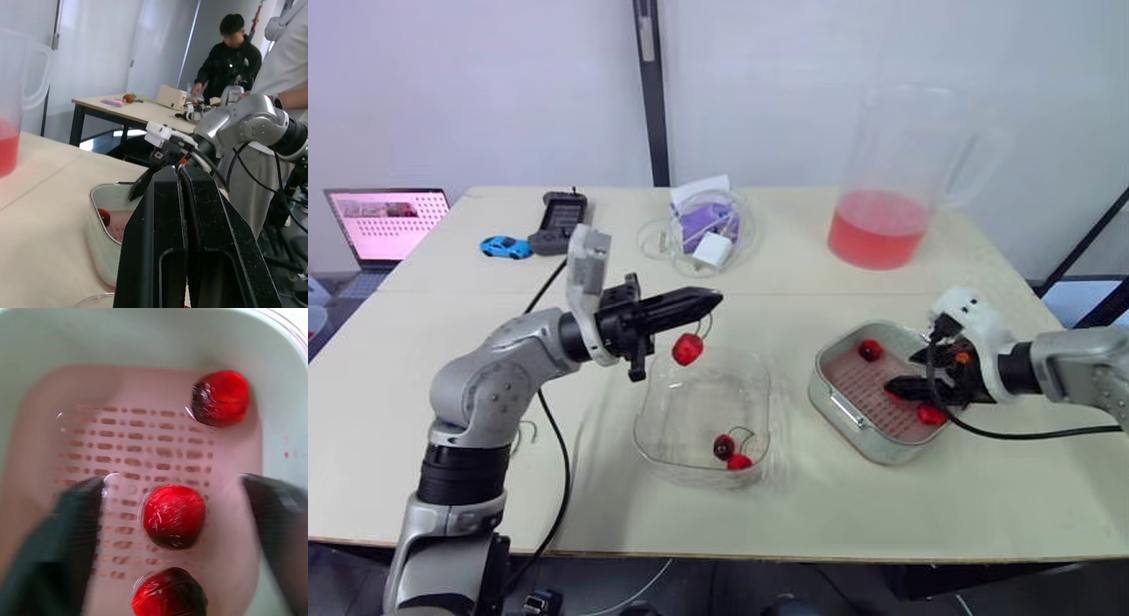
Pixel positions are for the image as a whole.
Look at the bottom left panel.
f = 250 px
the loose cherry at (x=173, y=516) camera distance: 0.115 meters
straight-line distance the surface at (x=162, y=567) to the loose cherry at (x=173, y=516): 0.032 meters
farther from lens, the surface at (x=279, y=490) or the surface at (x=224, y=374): the surface at (x=224, y=374)
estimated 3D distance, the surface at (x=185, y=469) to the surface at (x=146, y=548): 0.047 meters
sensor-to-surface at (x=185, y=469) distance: 0.138 meters
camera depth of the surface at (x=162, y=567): 0.127 meters
